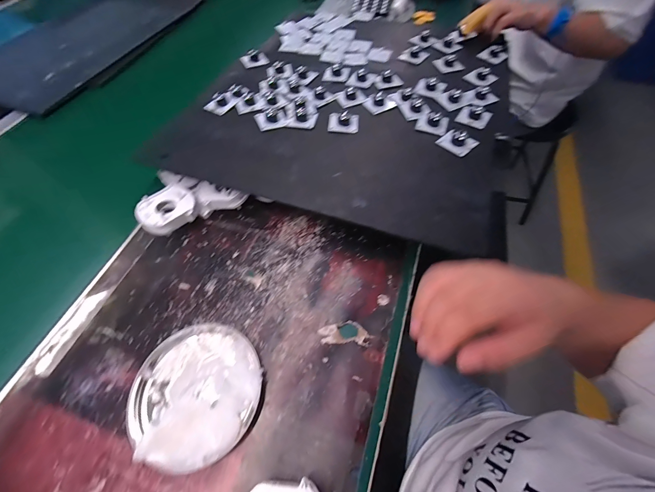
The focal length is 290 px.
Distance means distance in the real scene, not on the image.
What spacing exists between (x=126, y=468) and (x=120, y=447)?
0.066ft

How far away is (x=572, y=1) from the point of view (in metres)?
0.62

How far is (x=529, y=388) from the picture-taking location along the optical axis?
0.79 metres

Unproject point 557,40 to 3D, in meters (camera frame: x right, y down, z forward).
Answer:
(0.474, -0.423, 0.584)

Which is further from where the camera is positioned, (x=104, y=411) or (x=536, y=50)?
(x=536, y=50)

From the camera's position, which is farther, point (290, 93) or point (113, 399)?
point (290, 93)

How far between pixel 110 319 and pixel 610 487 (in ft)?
1.53

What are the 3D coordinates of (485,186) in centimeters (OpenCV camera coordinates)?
(21.1, -8.0, 38.0)

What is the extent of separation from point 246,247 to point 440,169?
0.28 m

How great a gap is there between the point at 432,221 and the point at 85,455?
427 millimetres

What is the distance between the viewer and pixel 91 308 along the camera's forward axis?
1.158 feet

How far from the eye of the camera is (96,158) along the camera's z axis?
994mm

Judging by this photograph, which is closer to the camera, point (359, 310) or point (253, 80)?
point (359, 310)

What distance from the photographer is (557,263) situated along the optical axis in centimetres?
128.5

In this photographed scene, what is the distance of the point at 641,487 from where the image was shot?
0.535ft

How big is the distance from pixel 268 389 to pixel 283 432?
0.135 ft

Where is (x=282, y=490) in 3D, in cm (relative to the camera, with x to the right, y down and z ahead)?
(-3.6, 20.0, 23.5)

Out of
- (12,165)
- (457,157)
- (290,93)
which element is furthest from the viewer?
(12,165)

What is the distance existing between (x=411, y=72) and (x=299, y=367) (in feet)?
1.84

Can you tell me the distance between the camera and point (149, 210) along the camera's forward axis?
0.38 metres

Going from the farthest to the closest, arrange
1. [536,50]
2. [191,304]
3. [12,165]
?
1. [536,50]
2. [12,165]
3. [191,304]

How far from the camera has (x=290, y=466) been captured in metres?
0.27

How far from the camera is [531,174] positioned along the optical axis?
3.981 ft
